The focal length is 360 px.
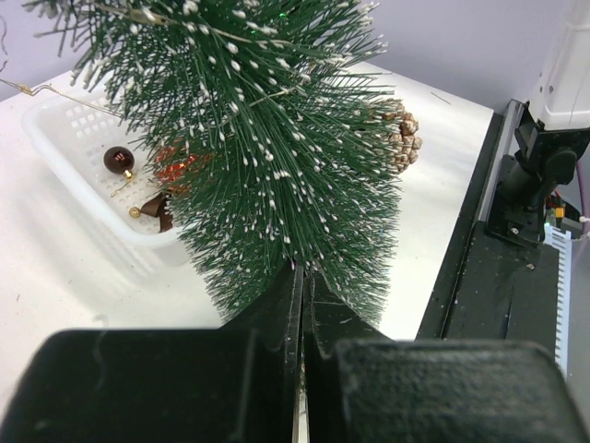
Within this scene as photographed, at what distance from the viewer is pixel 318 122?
0.408 feet

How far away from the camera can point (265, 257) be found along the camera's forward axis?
13.6 cm

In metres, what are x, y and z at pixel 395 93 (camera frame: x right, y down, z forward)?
(0.193, -0.257, 0.720)

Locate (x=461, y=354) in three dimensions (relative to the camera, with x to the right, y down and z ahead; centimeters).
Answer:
(1.5, 1.2, 3.2)

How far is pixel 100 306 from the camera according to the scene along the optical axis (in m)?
0.38

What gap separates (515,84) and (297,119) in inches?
31.09

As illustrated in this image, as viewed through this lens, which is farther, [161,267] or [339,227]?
[161,267]

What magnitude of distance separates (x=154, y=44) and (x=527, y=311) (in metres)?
0.47

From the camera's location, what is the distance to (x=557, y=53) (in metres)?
0.38

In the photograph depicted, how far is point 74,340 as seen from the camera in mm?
33

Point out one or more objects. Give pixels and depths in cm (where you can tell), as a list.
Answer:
- dark bauble (118,160): 47.1 cm
- thin gold wire (23,88)

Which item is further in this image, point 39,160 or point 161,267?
point 39,160

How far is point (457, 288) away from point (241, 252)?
1.235ft

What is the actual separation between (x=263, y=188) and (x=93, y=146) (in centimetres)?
46.3

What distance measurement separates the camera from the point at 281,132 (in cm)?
11.6

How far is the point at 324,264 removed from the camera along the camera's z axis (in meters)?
0.15

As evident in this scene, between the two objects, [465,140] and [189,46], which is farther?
[465,140]

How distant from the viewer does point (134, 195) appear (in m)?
0.47
